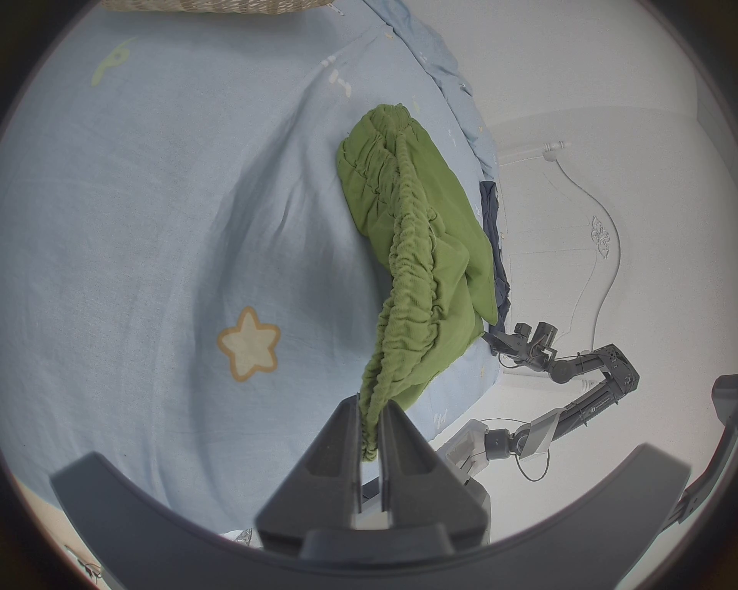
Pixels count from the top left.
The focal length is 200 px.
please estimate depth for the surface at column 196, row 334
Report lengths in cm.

The surface at column 196, row 334 sits about 7.5 cm away.

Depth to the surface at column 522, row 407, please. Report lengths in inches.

25.6 in.

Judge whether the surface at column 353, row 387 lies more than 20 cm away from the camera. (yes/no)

No.

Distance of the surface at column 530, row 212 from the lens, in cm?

Approximately 87.8 cm.

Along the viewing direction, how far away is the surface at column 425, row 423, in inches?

9.4 in.

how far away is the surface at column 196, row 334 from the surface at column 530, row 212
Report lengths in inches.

About 53.5 in, straight-line.

